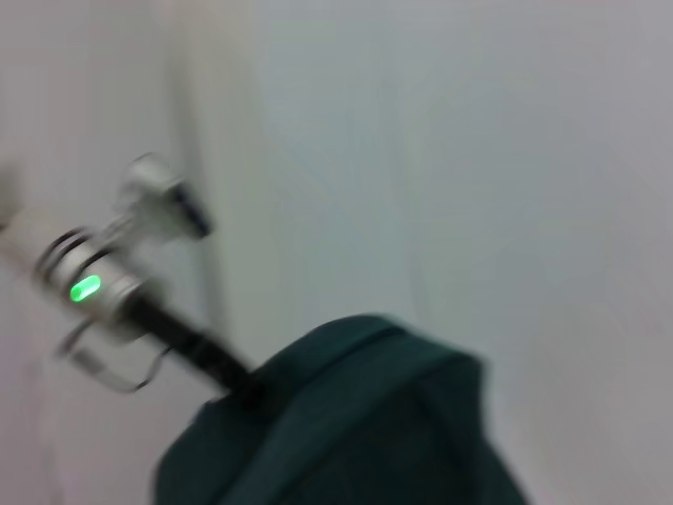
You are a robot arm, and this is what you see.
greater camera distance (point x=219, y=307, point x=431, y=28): point x=219, y=307
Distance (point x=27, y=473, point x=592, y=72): 138.2 cm
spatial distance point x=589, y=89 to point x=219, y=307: 112.3 cm
